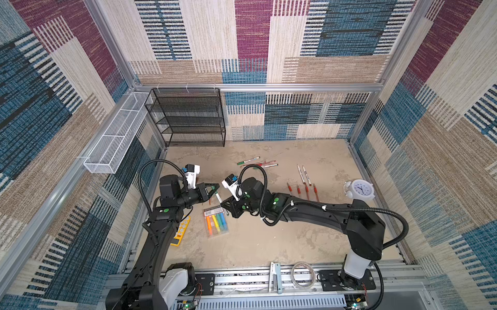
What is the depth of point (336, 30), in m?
0.78
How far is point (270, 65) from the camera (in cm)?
89.3
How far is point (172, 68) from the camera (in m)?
0.89
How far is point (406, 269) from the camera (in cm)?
79.1
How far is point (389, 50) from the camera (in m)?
0.85
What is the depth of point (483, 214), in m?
0.56
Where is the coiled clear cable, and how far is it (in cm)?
(305, 263), 77.9 cm
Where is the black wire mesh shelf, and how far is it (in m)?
(184, 117), 1.113 m
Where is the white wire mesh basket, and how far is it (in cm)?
(107, 154), 71.9 cm
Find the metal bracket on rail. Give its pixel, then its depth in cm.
(275, 282), 73.3 cm
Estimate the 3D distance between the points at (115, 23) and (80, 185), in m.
0.62
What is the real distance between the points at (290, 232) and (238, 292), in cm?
31.4
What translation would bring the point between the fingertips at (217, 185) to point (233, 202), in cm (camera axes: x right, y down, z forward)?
7.5, 4.8, -10.0
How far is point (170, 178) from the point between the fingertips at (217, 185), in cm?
20.2
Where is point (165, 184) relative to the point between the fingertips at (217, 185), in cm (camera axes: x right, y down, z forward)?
-12.7, -2.6, -18.7
